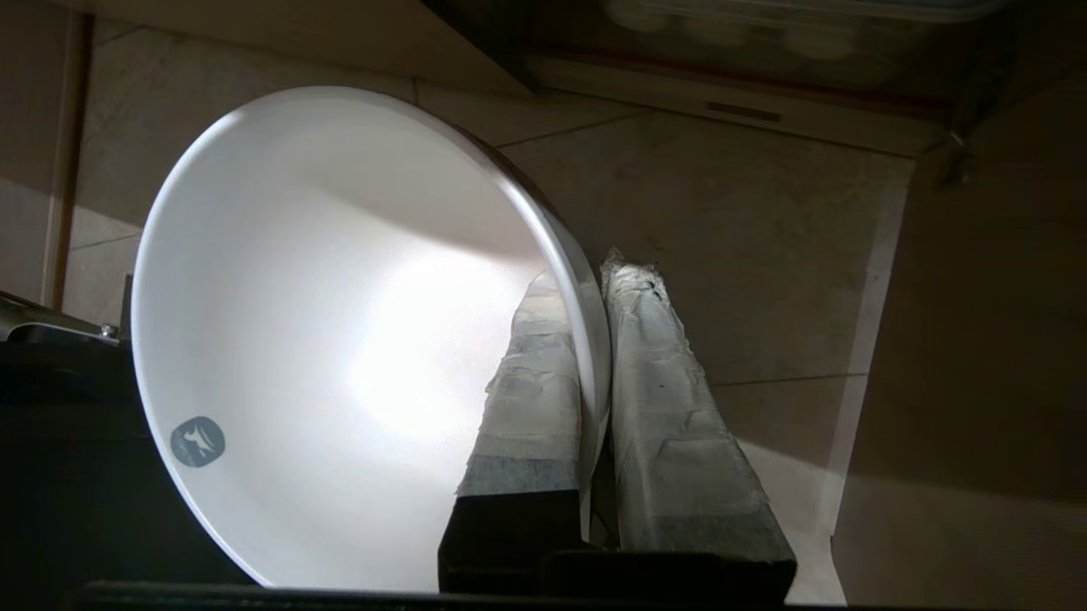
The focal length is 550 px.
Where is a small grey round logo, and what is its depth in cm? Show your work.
Position in the image: (196, 442)
Endpoints: (184, 422), (211, 462)
Span in pixels = sqrt((211 - 184)^2 + (462 - 422)^2) = 48 px
Physical span: about 1.2 cm
Depth = focal length * physical span / span in pixels = 550 * 1.2 / 48 = 13.8 cm
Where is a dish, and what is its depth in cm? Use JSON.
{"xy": [340, 339], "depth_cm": 15.9}
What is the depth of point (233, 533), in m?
0.134
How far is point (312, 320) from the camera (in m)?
0.156
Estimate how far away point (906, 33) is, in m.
0.372
